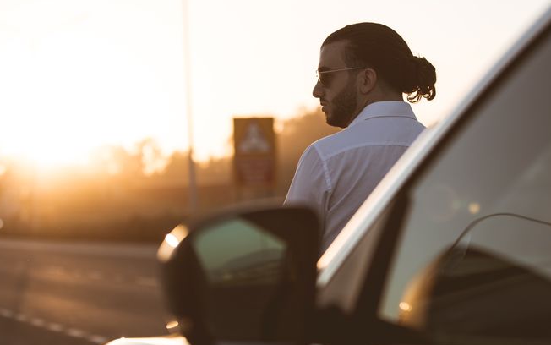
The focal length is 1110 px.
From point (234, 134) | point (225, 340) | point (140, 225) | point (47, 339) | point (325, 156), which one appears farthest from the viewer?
point (140, 225)

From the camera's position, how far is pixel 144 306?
18.3 meters

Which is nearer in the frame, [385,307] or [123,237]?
[385,307]

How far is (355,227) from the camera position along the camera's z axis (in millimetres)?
1755

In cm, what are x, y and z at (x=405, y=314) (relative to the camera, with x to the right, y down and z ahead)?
(19, 21, 163)

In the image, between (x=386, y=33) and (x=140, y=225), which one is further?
(x=140, y=225)

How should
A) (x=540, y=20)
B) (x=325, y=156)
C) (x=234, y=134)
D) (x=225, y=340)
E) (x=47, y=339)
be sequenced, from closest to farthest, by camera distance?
(x=540, y=20)
(x=225, y=340)
(x=325, y=156)
(x=47, y=339)
(x=234, y=134)

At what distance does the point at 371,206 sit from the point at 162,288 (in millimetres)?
370

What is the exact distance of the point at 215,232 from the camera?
1813mm

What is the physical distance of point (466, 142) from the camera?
158cm

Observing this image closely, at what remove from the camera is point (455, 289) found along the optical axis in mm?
1789

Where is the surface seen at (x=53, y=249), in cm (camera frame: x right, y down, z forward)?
(-977, 337, 4911)

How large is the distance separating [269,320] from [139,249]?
39.1 metres

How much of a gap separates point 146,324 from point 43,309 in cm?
389

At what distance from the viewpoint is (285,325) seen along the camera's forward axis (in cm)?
172

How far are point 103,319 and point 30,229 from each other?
51735 mm

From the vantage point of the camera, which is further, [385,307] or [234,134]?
[234,134]

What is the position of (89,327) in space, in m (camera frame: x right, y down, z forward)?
(-2.54, 2.12, 15.22)

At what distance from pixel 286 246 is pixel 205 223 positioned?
0.44 ft

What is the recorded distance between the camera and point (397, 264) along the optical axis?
165cm

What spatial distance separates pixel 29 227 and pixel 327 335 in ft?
225

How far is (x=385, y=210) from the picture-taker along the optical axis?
1.68m

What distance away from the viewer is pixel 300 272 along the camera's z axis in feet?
5.68
